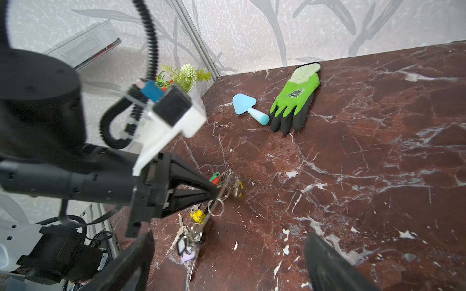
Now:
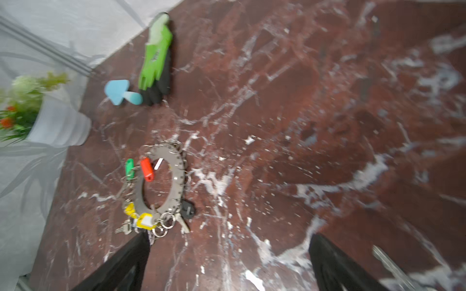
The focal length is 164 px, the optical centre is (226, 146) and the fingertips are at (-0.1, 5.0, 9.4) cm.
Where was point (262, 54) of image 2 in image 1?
[449, 151]
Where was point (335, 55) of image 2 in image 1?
out of view
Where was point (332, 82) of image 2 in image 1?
out of view
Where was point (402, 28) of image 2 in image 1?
out of view
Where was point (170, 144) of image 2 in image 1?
[286, 177]
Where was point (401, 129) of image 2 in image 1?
out of view
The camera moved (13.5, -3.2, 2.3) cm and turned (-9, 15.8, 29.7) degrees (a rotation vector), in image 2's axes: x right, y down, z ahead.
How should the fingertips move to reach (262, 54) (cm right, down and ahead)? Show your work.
Match in image 1: (449, 151)
Lens distortion: small
With the camera's turn undone = (449, 151) rotated by (9, -15.8, -29.7) degrees = (337, 49)
Shift in x = 337 − 262 = 75 px
Pixels from centre = 337 − 226 = 111 px
Depth = (focal length × move right − pixels from centre × move ahead) / shift = (164 × 13.5 − 111 × 2.3) / 75 = (2214 − 255.3) / 75 = 1958.7 / 75 = 26.1 cm
Right of the camera ≈ 5.6 cm
Down from the camera ≈ -13.7 cm
From the fingertips = (right, down, depth) − fingertips = (5.6, -13.7, 26.1) − (-0.1, 5.0, 9.4) = (5.7, -18.7, 16.7) cm
Between the fingers? no
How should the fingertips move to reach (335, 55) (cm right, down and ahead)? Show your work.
Match in image 1: out of view, so can't triangulate
Depth by eye ≈ 20.3 cm
Right of the camera ≈ 13.4 cm
Down from the camera ≈ -10.6 cm
From the fingertips = (right, down, depth) − fingertips = (13.4, -10.6, 20.3) − (-0.1, 5.0, 9.4) = (13.5, -15.6, 10.9) cm
Between the fingers? no
